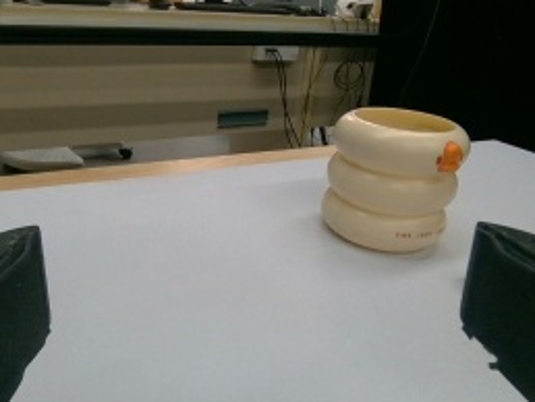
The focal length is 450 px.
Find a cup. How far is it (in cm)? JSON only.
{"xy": [392, 181], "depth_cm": 33.6}
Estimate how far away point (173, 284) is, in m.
0.312
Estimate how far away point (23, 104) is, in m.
1.368
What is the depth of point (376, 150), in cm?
33.1
